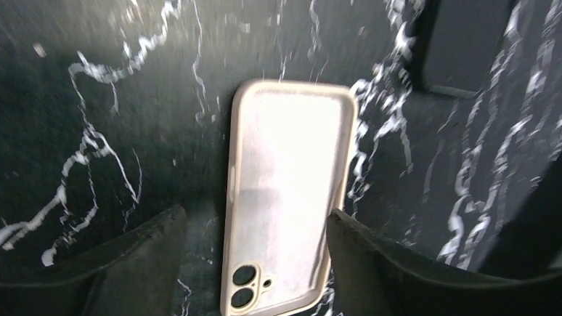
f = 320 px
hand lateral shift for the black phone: right 5.1 inches
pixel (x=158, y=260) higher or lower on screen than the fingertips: lower
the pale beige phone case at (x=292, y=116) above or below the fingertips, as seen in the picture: above
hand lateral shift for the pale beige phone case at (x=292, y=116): right 0.8 inches
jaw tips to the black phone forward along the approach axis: 4.6 inches
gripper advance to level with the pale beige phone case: 2.2 inches
